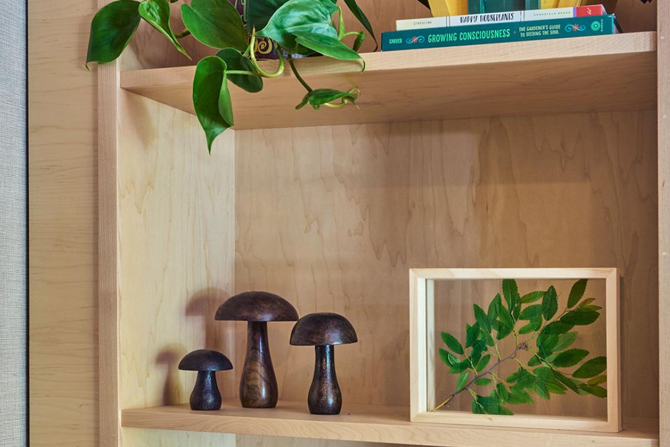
estimated depth of the dark wooden mushroom figurine located at (x=257, y=342) (centimetres) = 130
camera range to the mushroom cap located at (x=256, y=308) (centimetres) = 127
the white book located at (x=499, y=17) depth value (centimetres) = 112
